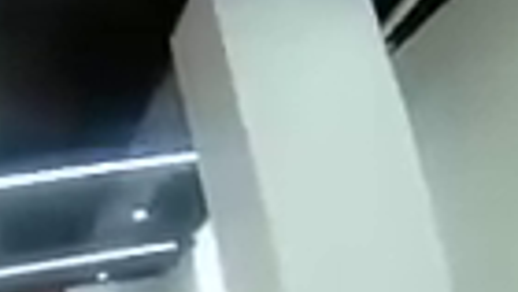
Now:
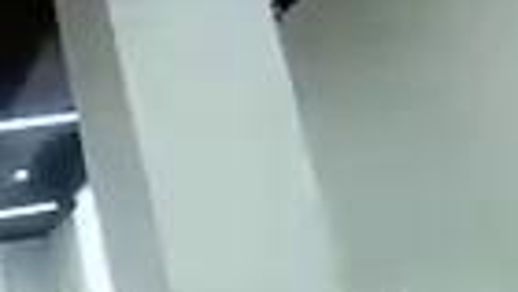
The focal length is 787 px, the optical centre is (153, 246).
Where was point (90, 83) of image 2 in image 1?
[208, 122]
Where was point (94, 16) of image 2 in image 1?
[210, 56]
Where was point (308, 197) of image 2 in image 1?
[427, 234]
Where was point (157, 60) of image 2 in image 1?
[274, 99]
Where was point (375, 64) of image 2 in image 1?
[489, 98]
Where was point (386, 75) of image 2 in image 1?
[501, 109]
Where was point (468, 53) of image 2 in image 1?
out of view
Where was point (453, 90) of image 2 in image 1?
out of view
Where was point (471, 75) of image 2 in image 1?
out of view
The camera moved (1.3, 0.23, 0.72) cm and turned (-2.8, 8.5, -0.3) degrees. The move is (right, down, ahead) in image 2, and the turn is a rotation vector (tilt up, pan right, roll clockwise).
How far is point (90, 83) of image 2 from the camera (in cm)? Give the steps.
Match in image 1: (208, 122)
Lens distortion: small
With the camera's turn undone = (208, 122) rotated by (2.8, -8.5, 0.3) degrees = (92, 82)
Shift in x = 92 - 90 = 2 px, too small to triangulate
Depth by eye ~ 328.2 cm
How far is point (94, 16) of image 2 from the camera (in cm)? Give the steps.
Match in image 1: (210, 56)
Lens distortion: too large to triangulate
Depth by eye ~ 310.4 cm
